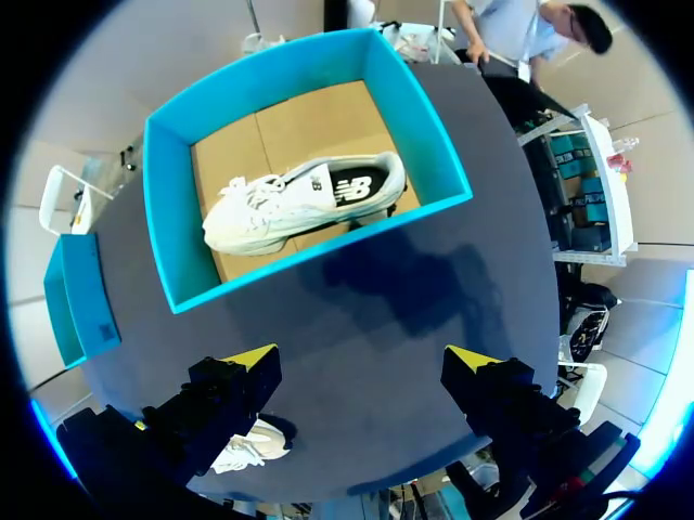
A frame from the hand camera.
Input: What is the direct line distance between the white sneaker near x=298, y=199 and the teal shoebox near x=428, y=124? No need to be exact.
Output: 18 cm
Input: Which of the white sneaker near x=298, y=199 or point x=463, y=330 is the shorter distance from the camera?
Output: the white sneaker near x=298, y=199
Input: which is deeper point x=252, y=226 or point x=375, y=99
Output: point x=375, y=99
